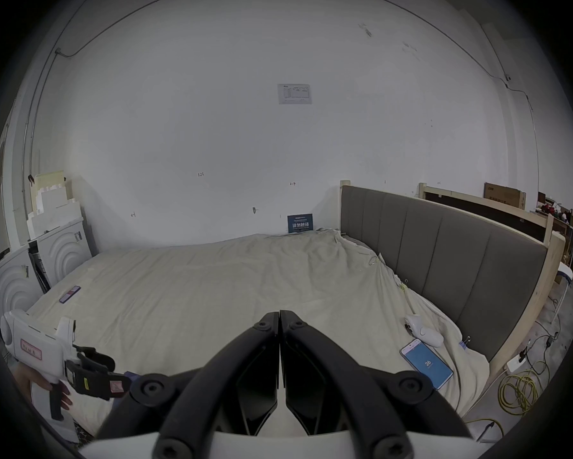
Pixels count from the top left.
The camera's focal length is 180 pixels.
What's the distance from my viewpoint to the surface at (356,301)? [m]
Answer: The surface at (356,301) sits about 0.514 m away.
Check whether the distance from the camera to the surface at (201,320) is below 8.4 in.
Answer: No
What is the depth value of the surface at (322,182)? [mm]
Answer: It's about 1224 mm away.
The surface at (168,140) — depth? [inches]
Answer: It's about 38.9 in away.
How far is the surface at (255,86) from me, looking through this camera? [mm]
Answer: Depth: 969 mm.
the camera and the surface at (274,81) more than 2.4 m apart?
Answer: No
